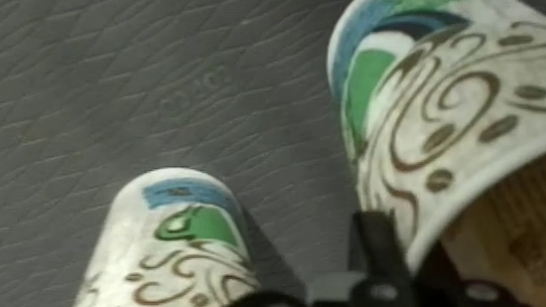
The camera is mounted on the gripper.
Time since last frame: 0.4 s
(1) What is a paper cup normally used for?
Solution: It is normally used for holding drinks.
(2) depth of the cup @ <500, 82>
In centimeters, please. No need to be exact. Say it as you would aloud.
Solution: Fifteen centimetres.
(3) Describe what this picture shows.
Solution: Two white cups with brown swirls and green and blue patches are on a dark grey textured surface, with dark gripper parts at the bottom edge.
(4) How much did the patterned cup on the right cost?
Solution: Can't tell from the photo.
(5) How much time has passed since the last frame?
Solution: 0.4 s
